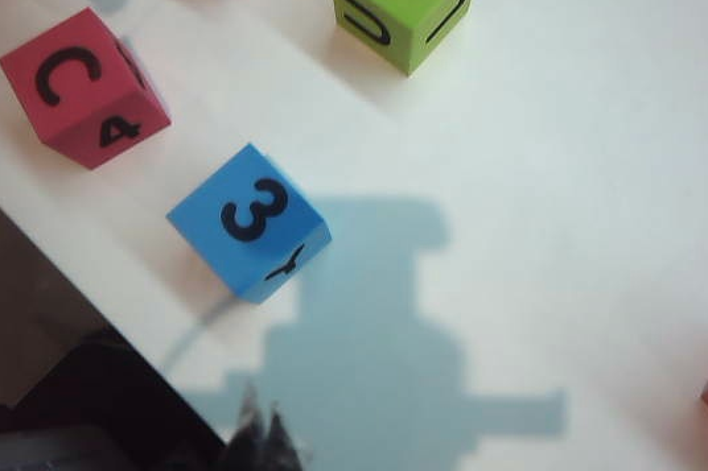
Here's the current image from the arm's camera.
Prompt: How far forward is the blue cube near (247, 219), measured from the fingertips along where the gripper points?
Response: 6.0 inches

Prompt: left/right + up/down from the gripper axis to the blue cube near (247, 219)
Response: left 1.0 inches / down 2.5 inches

